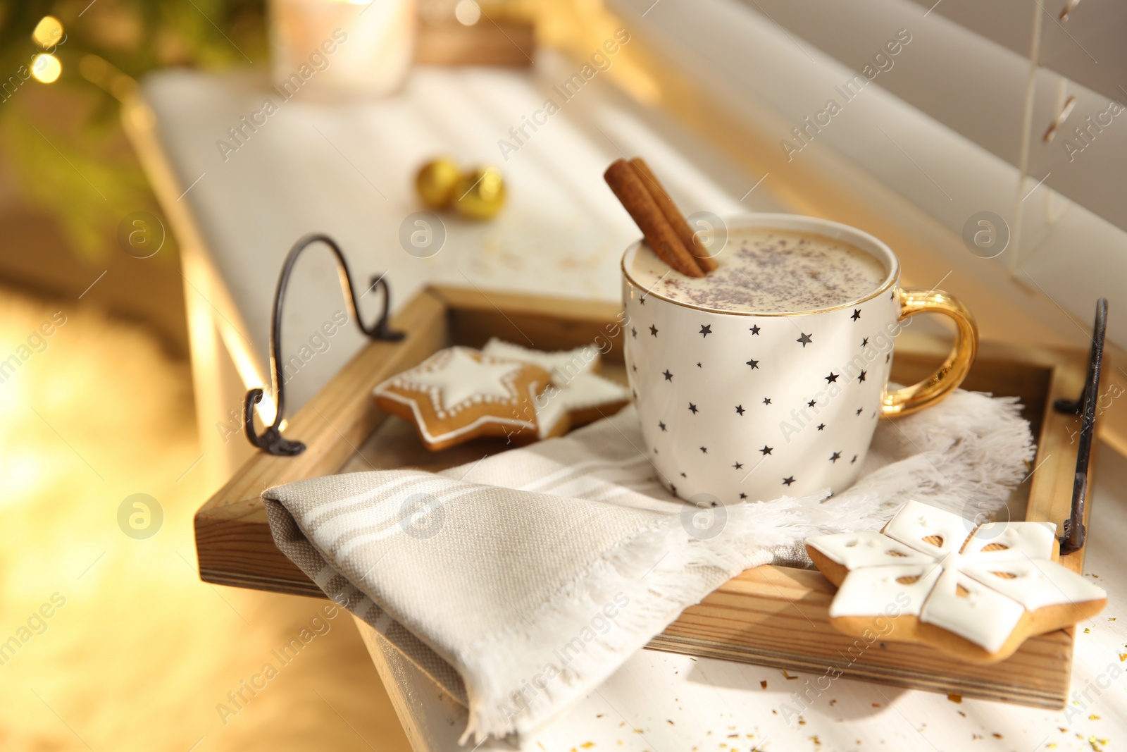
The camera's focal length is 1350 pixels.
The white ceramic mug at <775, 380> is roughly twelve centimetres across.
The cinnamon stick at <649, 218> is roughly one centimetre across.
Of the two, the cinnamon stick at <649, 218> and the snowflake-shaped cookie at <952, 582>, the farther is the cinnamon stick.
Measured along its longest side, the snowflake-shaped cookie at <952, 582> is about nine centimetres.
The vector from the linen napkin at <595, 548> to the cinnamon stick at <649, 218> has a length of thirteen centimetres.
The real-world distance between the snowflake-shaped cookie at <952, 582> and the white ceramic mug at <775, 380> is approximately nine centimetres.
